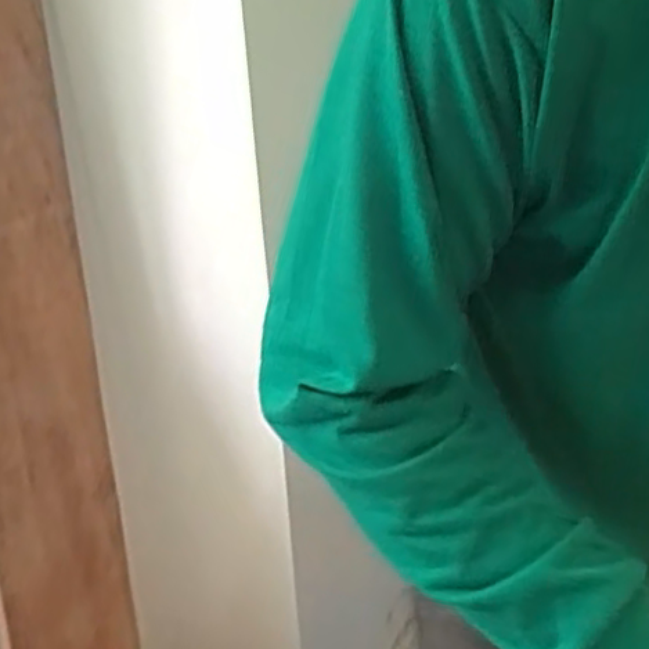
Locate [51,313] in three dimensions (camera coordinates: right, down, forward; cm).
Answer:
(-34.8, -1.7, 117.1)

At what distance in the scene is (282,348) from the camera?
51.3 cm

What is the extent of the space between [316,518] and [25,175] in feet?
3.19

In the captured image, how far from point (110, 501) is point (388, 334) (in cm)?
99.7

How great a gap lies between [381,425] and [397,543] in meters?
0.07

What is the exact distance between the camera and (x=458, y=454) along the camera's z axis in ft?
1.56

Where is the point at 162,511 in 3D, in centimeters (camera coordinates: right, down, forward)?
(-27.8, 31.8, 162.3)

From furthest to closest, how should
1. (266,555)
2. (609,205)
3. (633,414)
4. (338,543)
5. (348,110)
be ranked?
(338,543), (266,555), (633,414), (348,110), (609,205)

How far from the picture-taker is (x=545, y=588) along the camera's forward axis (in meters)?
0.45

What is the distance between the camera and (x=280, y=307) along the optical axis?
518 mm

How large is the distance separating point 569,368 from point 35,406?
845 millimetres

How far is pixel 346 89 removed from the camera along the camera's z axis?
0.44 metres

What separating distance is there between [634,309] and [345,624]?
1439mm

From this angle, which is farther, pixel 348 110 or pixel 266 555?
pixel 266 555

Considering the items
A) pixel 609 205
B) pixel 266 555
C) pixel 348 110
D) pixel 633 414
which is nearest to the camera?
pixel 609 205

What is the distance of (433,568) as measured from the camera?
480mm

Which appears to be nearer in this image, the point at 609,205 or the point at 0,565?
the point at 609,205

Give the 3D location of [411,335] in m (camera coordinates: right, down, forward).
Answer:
(0.044, 0.005, 0.451)

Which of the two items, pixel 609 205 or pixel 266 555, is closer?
pixel 609 205

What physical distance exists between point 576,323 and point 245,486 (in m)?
1.15

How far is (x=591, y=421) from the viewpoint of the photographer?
0.52 meters

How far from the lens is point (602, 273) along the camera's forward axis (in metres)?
0.44

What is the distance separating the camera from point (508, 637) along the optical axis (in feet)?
1.58
